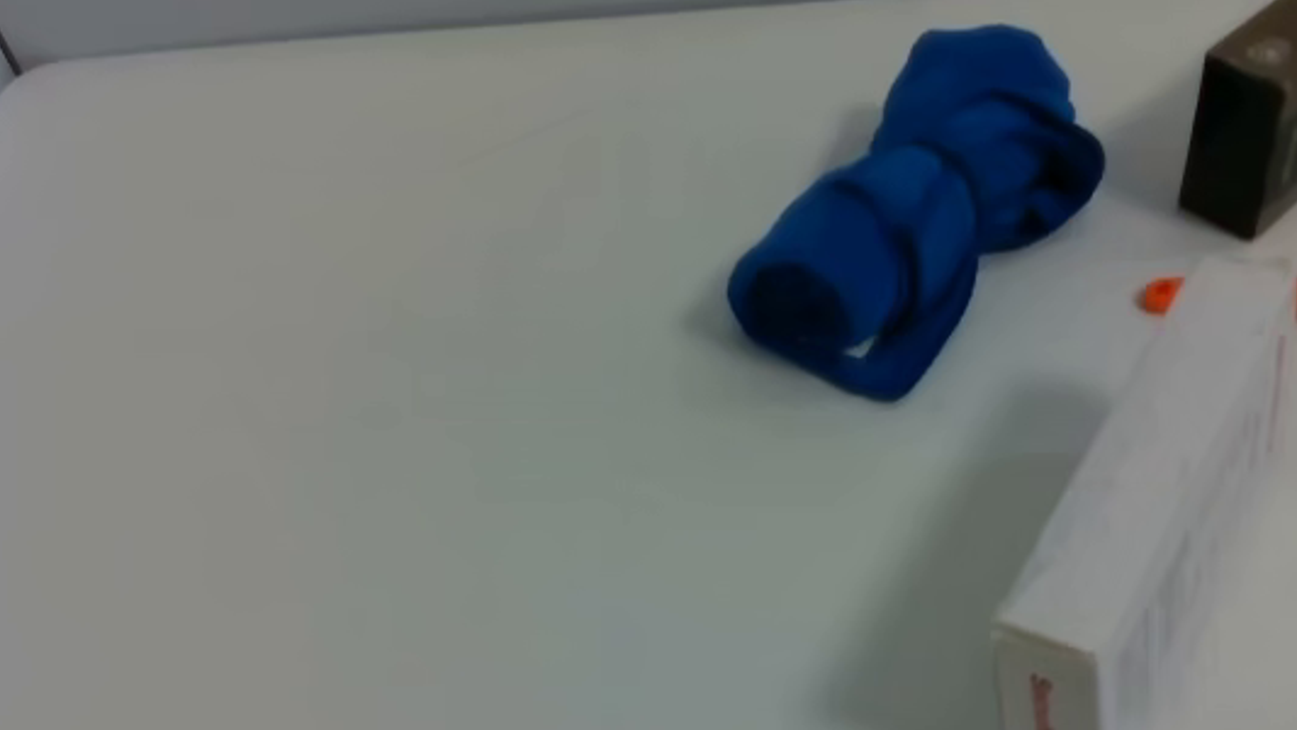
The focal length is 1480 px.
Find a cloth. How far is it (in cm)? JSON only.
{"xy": [857, 285], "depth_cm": 48.1}
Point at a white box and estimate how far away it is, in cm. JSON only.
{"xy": [1105, 607], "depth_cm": 35.1}
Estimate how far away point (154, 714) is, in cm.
45.3
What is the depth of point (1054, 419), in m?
0.499
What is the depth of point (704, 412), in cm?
51.6
